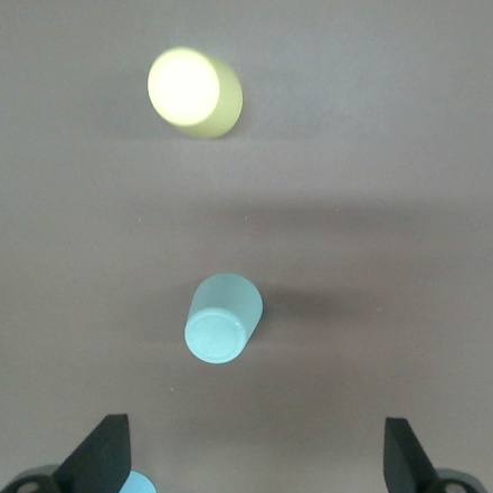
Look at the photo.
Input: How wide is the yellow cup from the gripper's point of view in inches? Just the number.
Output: 2.4
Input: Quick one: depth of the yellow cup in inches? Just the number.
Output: 13.1
